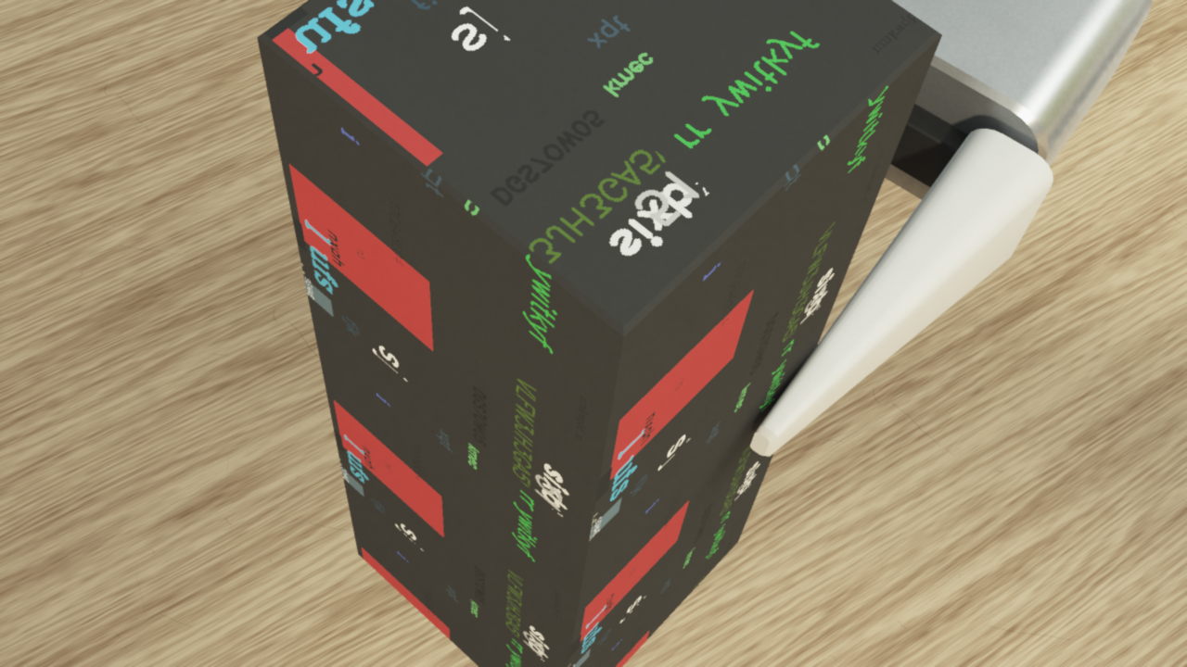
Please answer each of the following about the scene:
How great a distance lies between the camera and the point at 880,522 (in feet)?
2.135

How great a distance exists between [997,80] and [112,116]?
2.016 ft

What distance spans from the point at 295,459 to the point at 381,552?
0.315 m

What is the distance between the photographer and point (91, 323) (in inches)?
28.57

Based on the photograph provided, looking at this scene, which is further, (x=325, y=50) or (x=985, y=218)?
(x=985, y=218)

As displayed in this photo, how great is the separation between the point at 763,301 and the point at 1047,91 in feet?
0.371

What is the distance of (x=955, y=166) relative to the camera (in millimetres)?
314

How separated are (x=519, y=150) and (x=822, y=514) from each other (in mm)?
472

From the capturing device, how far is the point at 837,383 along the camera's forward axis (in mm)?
300

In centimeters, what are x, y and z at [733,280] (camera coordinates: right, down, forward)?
(2.0, -0.8, 21.8)

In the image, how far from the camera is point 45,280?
74.4cm

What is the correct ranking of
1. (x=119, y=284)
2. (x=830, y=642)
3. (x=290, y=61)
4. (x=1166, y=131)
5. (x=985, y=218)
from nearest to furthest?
1. (x=290, y=61)
2. (x=985, y=218)
3. (x=830, y=642)
4. (x=119, y=284)
5. (x=1166, y=131)

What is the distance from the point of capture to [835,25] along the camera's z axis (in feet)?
0.721

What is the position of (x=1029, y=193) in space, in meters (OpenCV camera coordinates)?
(0.089, -0.029, 0.312)

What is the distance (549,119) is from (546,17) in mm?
18

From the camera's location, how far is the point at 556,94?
0.690 feet

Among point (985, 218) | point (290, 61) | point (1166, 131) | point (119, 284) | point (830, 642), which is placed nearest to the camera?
point (290, 61)

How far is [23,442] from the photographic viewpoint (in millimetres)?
679

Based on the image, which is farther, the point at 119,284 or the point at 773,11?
the point at 119,284

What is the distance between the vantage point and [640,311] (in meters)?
0.194

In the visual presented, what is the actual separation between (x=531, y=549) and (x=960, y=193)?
11.4 cm

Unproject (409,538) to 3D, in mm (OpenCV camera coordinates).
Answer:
(-41, 46, 340)
